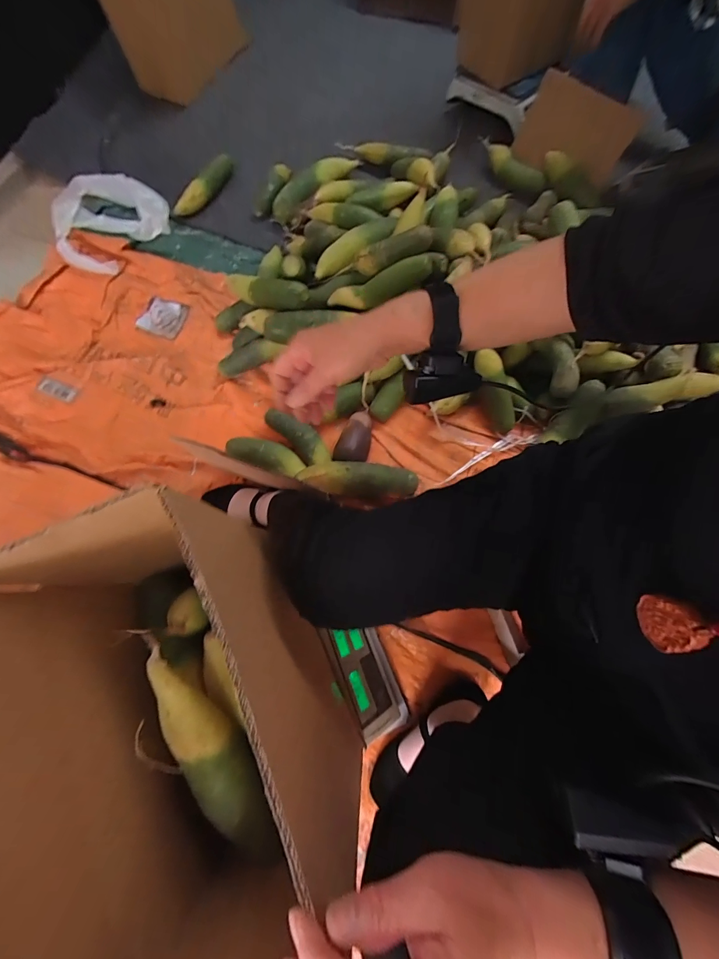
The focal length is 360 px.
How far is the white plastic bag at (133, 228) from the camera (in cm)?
97.1
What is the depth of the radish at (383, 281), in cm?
72.1
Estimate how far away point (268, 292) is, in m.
0.76
